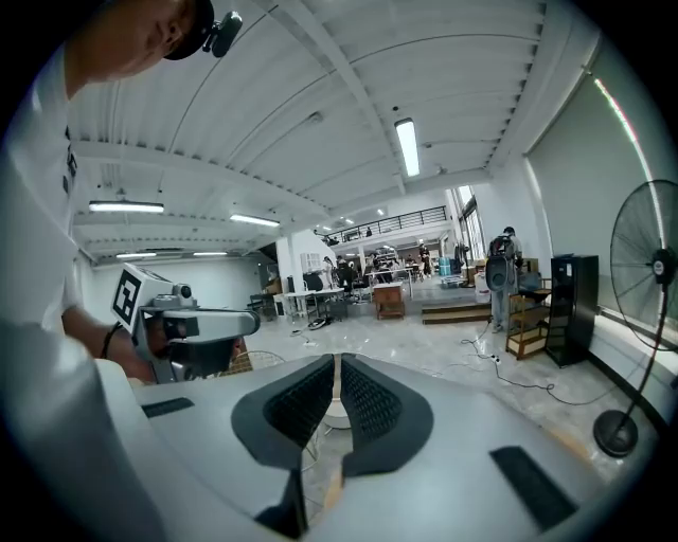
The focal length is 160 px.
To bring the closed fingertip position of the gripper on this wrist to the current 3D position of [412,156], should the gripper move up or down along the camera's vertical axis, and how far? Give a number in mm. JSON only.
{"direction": "up", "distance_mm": 1548}

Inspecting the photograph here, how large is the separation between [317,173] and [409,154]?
1471mm

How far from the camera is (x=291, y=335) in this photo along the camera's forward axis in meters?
3.321

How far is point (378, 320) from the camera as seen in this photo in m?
3.505

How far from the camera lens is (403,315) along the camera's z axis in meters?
3.408

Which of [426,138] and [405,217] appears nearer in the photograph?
[426,138]

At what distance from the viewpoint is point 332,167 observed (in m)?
2.294

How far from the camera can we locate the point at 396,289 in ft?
10.729

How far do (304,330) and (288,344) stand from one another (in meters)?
0.707

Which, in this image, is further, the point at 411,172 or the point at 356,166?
the point at 356,166

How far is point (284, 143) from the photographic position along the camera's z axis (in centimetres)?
158.3

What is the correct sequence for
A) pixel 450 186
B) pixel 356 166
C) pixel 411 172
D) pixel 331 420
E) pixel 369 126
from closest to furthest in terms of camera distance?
pixel 331 420 → pixel 369 126 → pixel 411 172 → pixel 356 166 → pixel 450 186

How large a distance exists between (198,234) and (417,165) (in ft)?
17.245

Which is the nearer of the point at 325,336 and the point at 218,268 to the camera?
the point at 325,336

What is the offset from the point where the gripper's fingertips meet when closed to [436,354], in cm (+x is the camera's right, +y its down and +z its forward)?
(123.5, 96.9, 161.7)

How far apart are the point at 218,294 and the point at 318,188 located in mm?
4678

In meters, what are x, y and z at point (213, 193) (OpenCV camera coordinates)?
(-2.160, -1.377, 2.119)

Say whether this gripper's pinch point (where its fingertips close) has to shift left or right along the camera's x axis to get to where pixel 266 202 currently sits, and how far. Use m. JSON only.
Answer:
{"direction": "left", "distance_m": 1.543}

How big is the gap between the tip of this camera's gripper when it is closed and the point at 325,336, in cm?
317.9

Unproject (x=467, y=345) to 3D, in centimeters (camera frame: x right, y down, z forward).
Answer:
(169.0, 95.4, 167.9)

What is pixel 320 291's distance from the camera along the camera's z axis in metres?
4.138

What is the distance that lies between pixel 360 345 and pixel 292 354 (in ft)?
3.697

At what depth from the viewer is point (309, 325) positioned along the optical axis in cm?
360.5

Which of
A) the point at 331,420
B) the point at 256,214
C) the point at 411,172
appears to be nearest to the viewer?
the point at 331,420

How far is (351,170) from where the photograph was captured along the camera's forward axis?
2.447 m

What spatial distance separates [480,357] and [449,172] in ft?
10.879

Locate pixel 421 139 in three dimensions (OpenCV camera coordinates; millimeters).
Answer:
(1131, -1892, 1696)
